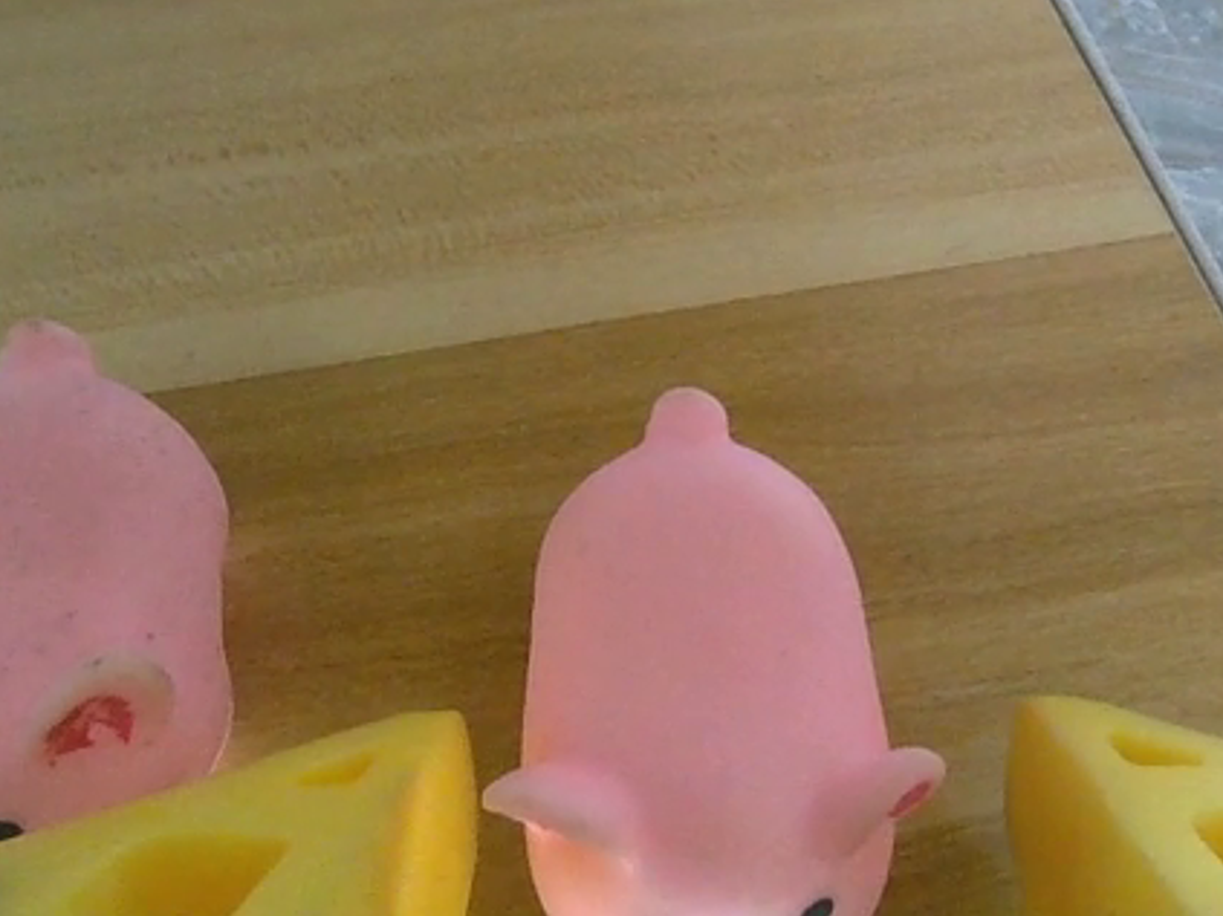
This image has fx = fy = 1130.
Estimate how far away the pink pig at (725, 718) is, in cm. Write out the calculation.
Actual span ≈ 3.0 cm
Opposite edges: (517, 822), (869, 647)
Span in the image = √((869 - 517)² + (822 - 647)²) = 393 px
Distance = focal length · actual span / span in the image = 1130 · 3.0 / 393 = 8.6 cm
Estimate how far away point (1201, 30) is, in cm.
40.4
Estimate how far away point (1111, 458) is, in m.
0.126
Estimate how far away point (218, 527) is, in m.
0.102
